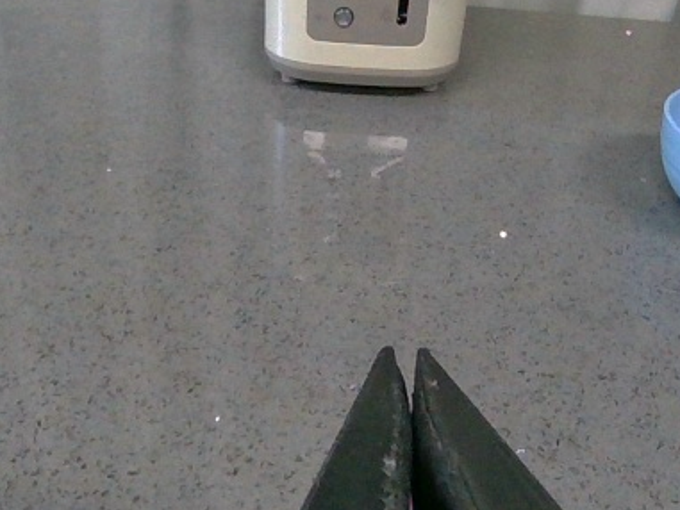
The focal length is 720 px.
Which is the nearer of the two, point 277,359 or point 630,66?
point 277,359

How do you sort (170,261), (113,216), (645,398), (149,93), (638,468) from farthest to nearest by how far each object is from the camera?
(149,93), (113,216), (170,261), (645,398), (638,468)

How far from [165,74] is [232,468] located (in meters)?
0.393

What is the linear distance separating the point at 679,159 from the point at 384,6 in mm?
219

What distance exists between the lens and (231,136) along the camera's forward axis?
0.476 m

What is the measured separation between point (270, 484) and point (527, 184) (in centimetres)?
26.5

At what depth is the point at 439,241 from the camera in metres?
0.383

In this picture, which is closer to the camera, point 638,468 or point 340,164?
point 638,468

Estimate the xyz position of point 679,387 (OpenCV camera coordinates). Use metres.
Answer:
(0.142, 0.055, 0.301)

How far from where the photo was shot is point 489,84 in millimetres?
574

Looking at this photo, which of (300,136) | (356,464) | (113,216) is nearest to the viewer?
(356,464)

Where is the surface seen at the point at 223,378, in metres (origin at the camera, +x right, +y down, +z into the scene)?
(-0.047, 0.050, 0.291)

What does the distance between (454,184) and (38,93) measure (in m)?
0.315

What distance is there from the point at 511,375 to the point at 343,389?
7.1 centimetres

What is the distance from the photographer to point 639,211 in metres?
0.419

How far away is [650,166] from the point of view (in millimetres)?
468

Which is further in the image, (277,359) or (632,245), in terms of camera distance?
(632,245)

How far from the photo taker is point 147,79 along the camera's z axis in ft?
1.811

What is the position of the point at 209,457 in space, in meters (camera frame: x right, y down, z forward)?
(-0.047, 0.073, 0.259)

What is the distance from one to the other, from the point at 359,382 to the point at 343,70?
290 mm

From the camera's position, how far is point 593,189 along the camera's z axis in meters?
0.437

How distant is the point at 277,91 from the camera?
0.543 meters

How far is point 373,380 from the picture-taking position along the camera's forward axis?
9.2 cm
